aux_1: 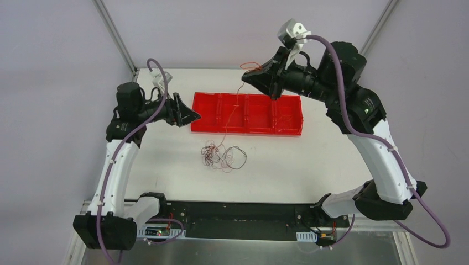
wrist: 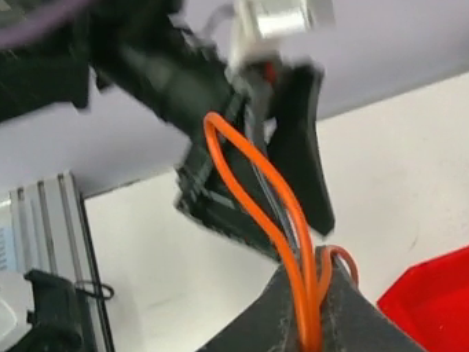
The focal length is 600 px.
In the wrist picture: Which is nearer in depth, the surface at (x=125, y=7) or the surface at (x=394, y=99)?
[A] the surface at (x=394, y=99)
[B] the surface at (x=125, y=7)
[B] the surface at (x=125, y=7)
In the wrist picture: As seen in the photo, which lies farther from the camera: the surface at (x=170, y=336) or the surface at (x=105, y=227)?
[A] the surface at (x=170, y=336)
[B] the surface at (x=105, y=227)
[B] the surface at (x=105, y=227)
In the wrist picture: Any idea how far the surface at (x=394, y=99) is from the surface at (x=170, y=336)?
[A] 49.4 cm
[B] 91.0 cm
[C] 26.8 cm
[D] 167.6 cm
[A] 49.4 cm
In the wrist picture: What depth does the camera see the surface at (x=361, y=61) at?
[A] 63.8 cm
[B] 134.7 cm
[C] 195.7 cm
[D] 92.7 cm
[D] 92.7 cm
